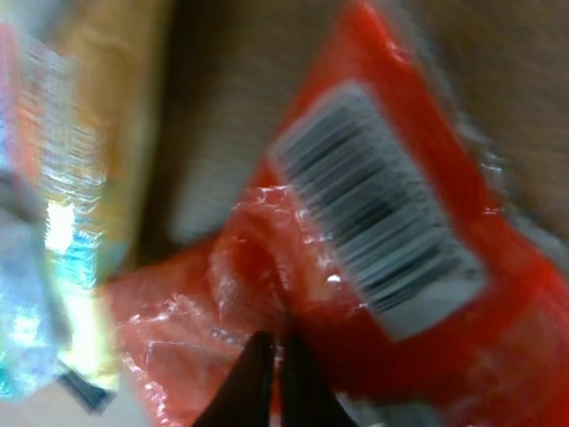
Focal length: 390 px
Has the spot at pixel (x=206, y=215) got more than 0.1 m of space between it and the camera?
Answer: yes
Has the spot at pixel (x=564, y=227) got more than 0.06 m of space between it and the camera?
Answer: yes
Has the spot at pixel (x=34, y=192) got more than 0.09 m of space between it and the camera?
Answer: yes
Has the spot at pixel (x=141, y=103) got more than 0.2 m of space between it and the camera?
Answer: no
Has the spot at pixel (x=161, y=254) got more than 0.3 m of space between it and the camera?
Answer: no
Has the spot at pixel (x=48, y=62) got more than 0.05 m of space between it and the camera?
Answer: yes
